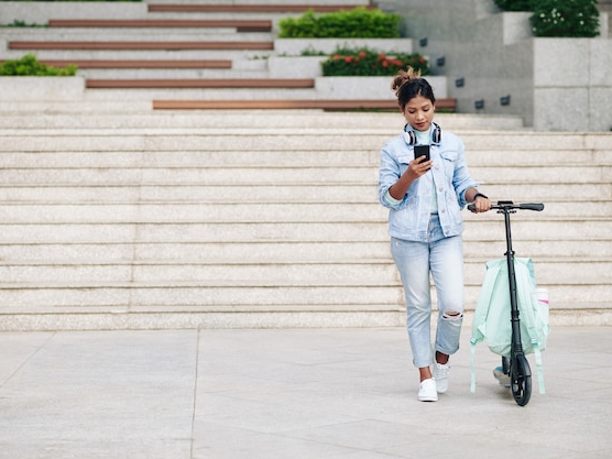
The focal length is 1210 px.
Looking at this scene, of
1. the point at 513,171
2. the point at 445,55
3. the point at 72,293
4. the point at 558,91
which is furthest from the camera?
the point at 445,55

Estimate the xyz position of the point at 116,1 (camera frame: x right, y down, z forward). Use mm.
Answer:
(-3481, -4177, 22150)

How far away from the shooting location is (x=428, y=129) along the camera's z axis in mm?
7431

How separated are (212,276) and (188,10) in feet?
39.7

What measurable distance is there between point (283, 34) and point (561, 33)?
5.75m

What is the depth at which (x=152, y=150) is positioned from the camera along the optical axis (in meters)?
13.3

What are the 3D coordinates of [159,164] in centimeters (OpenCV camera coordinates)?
(-159, -70, 1304)

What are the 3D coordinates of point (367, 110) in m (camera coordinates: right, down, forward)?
(0.90, -1.75, 17.75)

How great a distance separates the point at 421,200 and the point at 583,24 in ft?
31.2

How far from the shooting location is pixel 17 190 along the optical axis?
12.3m

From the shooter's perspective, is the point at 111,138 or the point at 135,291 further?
the point at 111,138

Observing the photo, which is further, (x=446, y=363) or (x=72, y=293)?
(x=72, y=293)

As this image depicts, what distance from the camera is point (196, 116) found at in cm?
1567

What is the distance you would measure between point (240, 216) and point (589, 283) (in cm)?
346

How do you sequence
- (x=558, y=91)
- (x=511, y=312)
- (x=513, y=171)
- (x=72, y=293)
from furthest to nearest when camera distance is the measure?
(x=558, y=91) → (x=513, y=171) → (x=72, y=293) → (x=511, y=312)

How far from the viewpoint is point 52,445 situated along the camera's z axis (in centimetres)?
616

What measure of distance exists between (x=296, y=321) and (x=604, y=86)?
707 centimetres

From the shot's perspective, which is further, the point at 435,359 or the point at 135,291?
the point at 135,291

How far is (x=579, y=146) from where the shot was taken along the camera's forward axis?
45.8 feet

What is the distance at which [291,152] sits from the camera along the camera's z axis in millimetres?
13250

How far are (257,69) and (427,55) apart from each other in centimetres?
285

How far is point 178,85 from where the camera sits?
18.4 meters

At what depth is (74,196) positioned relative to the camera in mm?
12308
